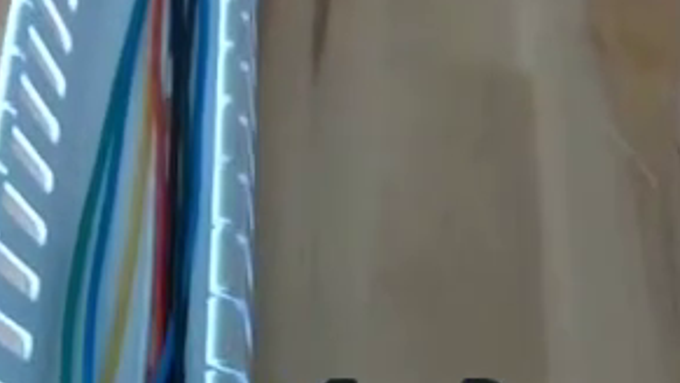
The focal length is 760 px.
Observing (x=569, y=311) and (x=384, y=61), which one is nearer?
(x=569, y=311)

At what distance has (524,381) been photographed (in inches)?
6.97

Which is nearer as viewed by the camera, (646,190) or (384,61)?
(646,190)

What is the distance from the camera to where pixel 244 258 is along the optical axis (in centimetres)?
18.8

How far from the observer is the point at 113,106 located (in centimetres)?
21.5

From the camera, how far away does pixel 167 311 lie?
18.6cm

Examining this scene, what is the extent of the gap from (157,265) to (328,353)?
0.05 metres

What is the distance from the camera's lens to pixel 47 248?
0.639 feet

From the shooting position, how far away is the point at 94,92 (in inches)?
8.57

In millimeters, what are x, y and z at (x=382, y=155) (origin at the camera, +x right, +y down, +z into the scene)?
(11, -9, 207)

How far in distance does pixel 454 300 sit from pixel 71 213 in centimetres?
10.2

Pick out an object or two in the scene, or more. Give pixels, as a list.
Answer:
- cables [139, 255]

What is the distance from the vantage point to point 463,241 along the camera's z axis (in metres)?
0.20

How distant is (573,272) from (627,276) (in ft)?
0.04

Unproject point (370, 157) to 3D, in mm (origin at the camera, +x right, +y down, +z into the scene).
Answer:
(8, -9, 207)

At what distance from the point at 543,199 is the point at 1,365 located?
0.469ft

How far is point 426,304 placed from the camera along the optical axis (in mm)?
186

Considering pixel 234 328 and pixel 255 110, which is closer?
pixel 234 328
